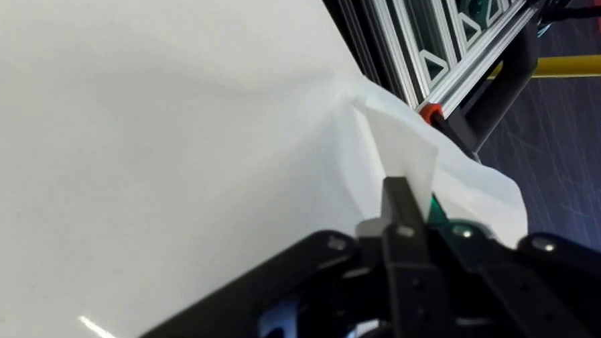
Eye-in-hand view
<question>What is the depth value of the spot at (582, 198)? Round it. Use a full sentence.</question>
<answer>The depth of the spot at (582, 198) is 309 cm.</answer>
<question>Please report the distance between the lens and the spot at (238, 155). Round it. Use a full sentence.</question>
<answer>Along the camera's viewing axis, the spot at (238, 155) is 23 cm out.</answer>
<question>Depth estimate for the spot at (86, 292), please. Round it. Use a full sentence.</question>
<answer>Seen from the camera, the spot at (86, 292) lies at a depth of 19 cm.</answer>
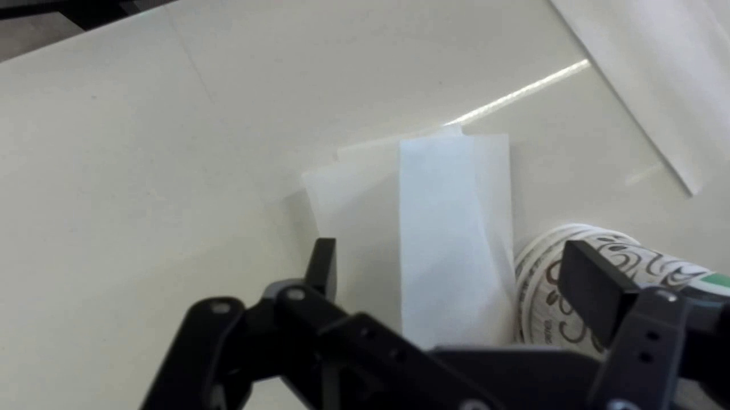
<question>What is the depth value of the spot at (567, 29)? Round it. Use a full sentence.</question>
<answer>The depth of the spot at (567, 29) is 23 cm.</answer>
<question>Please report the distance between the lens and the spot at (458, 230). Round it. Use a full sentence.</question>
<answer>Along the camera's viewing axis, the spot at (458, 230) is 19 cm out.</answer>
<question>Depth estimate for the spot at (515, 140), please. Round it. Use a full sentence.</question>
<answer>Seen from the camera, the spot at (515, 140) lies at a depth of 23 cm.</answer>
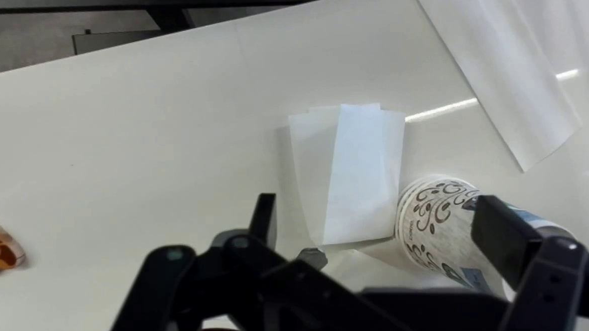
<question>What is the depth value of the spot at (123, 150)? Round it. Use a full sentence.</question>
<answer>The depth of the spot at (123, 150) is 30 cm.</answer>
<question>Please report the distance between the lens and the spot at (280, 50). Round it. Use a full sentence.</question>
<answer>Along the camera's viewing axis, the spot at (280, 50) is 32 cm out.</answer>
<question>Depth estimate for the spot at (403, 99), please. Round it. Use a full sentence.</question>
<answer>Seen from the camera, the spot at (403, 99) lies at a depth of 34 cm.</answer>
